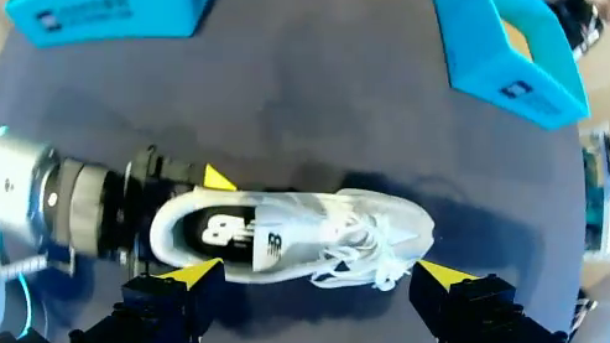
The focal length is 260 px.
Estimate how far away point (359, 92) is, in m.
0.339
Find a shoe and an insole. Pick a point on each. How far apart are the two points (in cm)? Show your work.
Shoe: at (353, 237), depth ≈ 22.3 cm
Insole: at (218, 230), depth ≈ 23.1 cm
Gap across the image ≈ 12.6 cm
Depth gap = 23.1 - 22.3 = 0.8 cm
Distance = √(gap across the image² + depth gap²) = √(12.6² + 0.8²) = 12.6 cm
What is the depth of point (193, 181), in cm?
22.8
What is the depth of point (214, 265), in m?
0.106
